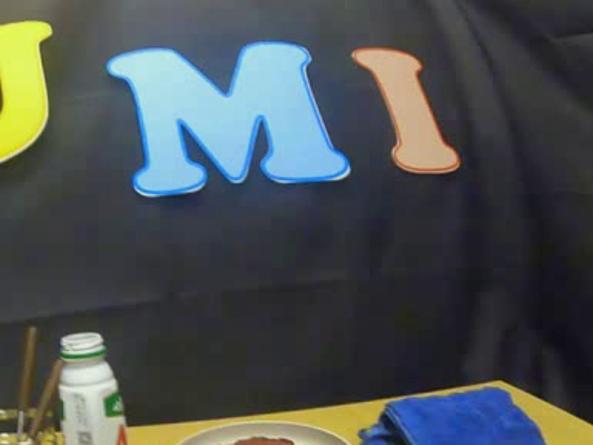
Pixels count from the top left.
distance camera to the surface at (173,336) - 74 centimetres
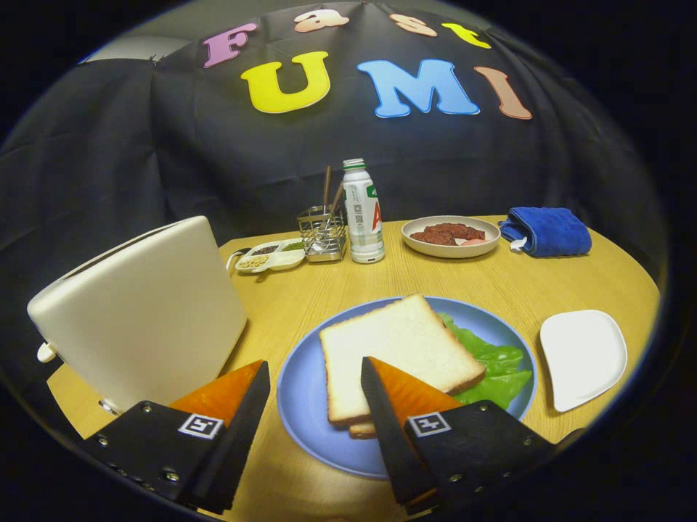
distance camera to the toaster seen at (141,315) - 12 centimetres
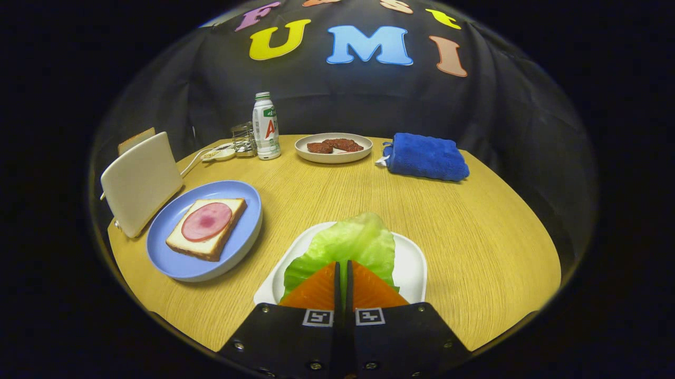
distance camera to the round wooden table seen at (474,237) - 20 centimetres
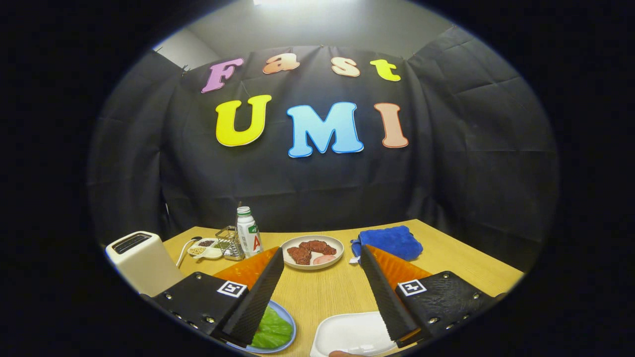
distance camera to the wooden table seen at (327,292) - 29 centimetres
